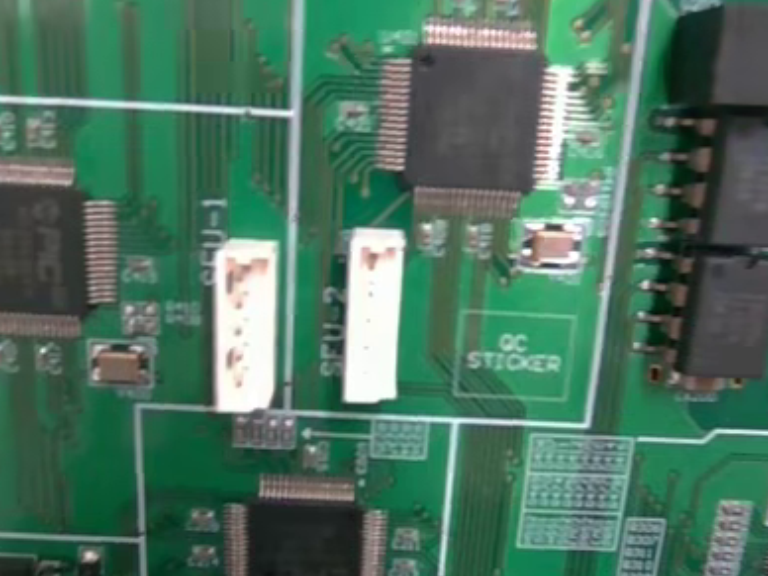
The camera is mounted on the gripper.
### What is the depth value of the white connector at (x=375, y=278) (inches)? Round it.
~2 in

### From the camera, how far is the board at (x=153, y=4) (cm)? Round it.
~5 cm

